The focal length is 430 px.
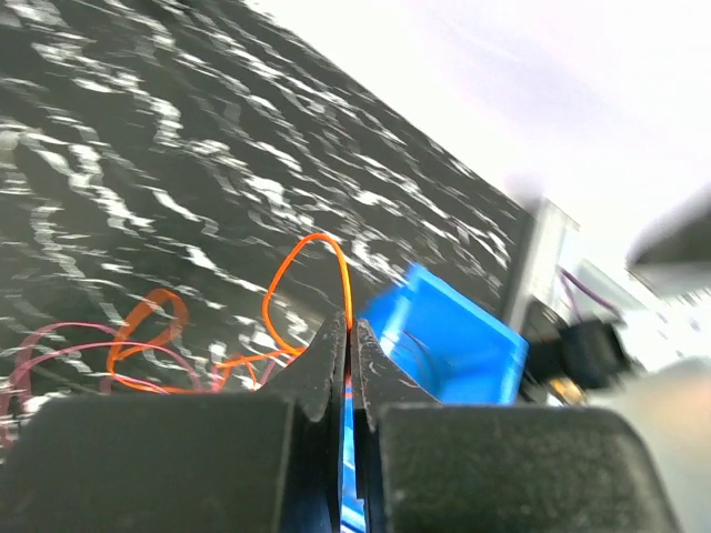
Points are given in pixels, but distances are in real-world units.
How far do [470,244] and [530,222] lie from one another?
15.8 cm

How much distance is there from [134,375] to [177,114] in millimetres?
306

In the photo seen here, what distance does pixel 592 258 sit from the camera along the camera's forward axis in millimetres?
768

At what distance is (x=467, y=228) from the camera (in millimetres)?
657

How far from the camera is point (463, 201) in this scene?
2.212 feet

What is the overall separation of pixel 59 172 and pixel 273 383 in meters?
0.461

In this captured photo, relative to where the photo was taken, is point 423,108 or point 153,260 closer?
point 153,260

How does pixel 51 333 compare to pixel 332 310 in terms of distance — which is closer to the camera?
pixel 51 333

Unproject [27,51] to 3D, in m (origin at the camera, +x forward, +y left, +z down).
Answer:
(0.461, 0.355, -0.236)

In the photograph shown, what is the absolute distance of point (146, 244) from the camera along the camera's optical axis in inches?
17.47

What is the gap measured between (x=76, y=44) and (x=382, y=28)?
15.89 inches

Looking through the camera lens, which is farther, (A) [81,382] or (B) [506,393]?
(B) [506,393]

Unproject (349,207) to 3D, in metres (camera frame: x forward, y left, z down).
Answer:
(0.574, 0.010, -0.084)

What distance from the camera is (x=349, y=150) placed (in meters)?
0.609

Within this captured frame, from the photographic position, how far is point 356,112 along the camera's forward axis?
0.642m

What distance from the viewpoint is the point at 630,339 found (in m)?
0.483

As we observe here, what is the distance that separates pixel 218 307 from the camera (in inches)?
17.83
